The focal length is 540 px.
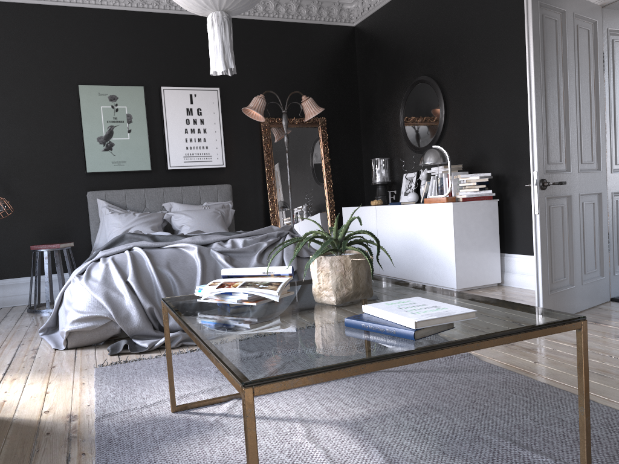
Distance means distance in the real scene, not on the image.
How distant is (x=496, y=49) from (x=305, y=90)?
3.02m

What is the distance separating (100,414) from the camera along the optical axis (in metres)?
2.63

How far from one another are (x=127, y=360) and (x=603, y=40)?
437 cm

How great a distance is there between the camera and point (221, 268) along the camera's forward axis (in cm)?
449

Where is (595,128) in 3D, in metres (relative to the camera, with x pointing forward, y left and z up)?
(4.24, -2.26, 0.90)

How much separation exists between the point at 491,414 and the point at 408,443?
45 centimetres

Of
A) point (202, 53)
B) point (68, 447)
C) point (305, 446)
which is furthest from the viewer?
point (202, 53)

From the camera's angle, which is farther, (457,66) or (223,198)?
(223,198)

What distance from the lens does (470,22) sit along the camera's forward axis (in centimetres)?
563

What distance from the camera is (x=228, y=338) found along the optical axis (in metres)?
1.67

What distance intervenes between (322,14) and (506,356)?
6069mm

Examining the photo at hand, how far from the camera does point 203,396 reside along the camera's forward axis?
9.16 ft

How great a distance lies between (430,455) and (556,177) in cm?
260

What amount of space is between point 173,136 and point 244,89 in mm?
1195

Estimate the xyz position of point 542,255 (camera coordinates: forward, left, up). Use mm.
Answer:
(3743, -1627, -88)

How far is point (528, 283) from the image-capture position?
5.16 m

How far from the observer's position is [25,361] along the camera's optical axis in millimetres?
3762

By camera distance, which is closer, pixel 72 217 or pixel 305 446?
pixel 305 446

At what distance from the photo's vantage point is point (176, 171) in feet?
23.0

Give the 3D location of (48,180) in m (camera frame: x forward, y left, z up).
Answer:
(6.42, 3.13, 0.75)

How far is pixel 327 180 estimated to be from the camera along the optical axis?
7.70 m

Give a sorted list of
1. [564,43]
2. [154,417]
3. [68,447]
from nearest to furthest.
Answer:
[68,447], [154,417], [564,43]

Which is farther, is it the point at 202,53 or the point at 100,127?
the point at 202,53
